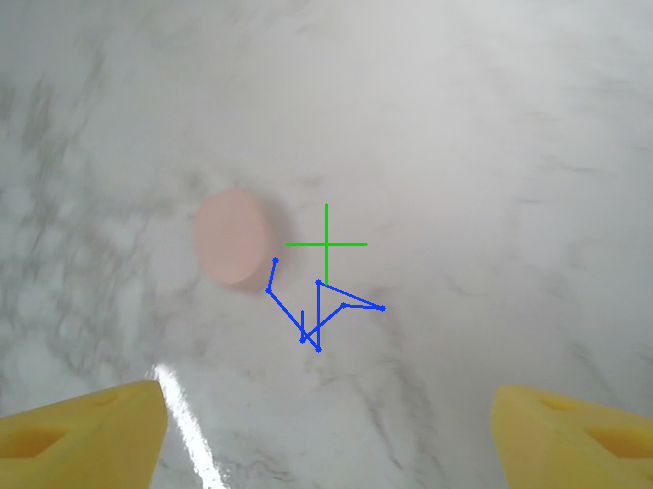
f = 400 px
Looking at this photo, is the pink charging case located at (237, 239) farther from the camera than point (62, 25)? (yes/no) No
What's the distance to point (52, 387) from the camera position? 233 mm
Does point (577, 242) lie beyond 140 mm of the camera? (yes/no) Yes
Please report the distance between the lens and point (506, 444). 87 mm
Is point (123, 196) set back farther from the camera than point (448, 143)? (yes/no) Yes
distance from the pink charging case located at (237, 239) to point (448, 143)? 136 mm
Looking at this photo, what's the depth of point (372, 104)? 265 mm
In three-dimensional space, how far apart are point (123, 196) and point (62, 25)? 234 mm
